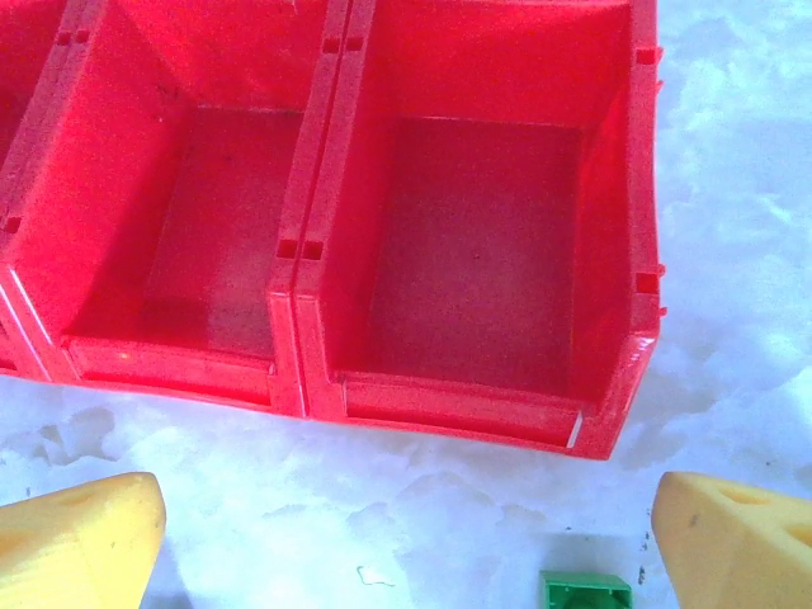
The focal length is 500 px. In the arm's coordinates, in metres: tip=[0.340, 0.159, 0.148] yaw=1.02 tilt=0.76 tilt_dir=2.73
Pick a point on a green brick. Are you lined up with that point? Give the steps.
Green brick: pixel (584, 589)
Where the gripper would land, going straight down: (447, 477)
Gap right in the image ≈ 0.052 m
Gap up in the image ≈ -0.041 m
Image right, in the arm's axes = (cos(yaw), sin(yaw)) = (cos(1.02), sin(1.02)) = (0.523, 0.852)
Image up, in the arm's axes = (-sin(yaw), cos(yaw)) = (-0.852, 0.523)
Move = gap right × image right + gap up × image up = 0.052 × (0.523, 0.852) + (-0.041) × (-0.852, 0.523) = (0.062, 0.023) m
Target = tip + move = (0.340, 0.159) + (0.062, 0.023) = (0.402, 0.182) m
Length of the move = √(0.062² + 0.023²) = 0.066 m
Lined up (within 0.02 m)? 0.066 ≥ 0.02, so no
